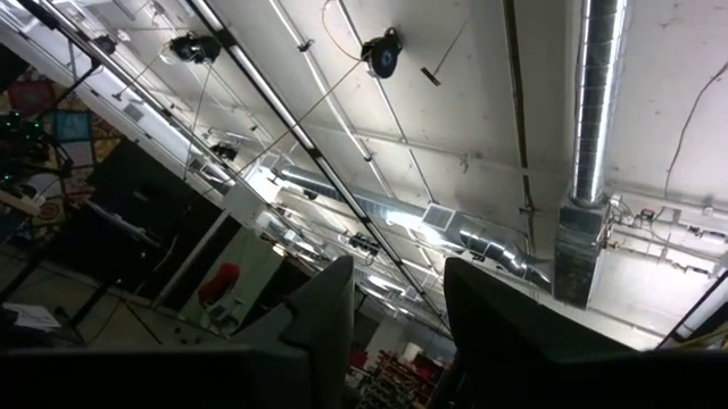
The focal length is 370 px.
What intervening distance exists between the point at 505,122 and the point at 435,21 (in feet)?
2.632

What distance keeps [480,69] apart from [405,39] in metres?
0.503

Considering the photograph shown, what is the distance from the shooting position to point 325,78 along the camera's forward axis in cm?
299.0

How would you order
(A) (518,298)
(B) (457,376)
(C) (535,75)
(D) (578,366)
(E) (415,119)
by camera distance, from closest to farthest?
1. (D) (578,366)
2. (A) (518,298)
3. (B) (457,376)
4. (C) (535,75)
5. (E) (415,119)

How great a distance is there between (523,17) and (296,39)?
1.653 metres

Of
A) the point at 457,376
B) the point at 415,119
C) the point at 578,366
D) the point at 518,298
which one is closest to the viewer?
the point at 578,366

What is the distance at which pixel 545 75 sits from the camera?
2011 millimetres

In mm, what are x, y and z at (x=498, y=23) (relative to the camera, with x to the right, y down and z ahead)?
(682, -959, 1894)

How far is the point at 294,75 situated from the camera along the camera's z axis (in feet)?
10.387

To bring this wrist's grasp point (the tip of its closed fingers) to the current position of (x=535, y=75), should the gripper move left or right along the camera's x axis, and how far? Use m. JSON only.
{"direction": "right", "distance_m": 0.928}

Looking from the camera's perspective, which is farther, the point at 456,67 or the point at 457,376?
the point at 456,67

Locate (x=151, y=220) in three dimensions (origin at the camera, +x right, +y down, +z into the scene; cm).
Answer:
(-175.4, 10.5, 297.9)

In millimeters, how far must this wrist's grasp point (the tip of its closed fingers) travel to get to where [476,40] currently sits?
2244

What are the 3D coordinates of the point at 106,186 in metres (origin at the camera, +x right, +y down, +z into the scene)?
(-1.958, -0.159, 2.737)

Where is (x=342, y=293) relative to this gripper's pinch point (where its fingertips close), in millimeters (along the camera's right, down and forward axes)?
(-15, 0, -30)

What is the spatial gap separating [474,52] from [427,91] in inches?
19.52

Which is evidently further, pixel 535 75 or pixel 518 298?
pixel 535 75

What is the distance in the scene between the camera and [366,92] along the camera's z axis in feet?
9.456

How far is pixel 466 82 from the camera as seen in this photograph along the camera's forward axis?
2.322 meters

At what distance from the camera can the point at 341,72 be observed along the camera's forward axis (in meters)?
2.830

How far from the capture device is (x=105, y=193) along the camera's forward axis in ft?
8.973

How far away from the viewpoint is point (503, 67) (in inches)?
82.54

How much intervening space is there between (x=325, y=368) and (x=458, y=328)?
41 mm

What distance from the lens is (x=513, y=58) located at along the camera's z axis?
201.5 centimetres

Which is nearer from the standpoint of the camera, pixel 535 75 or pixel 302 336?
pixel 302 336

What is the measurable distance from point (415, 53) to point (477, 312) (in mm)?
2489

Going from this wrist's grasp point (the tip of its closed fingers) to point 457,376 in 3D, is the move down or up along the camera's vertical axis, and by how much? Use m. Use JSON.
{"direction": "down", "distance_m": 0.487}
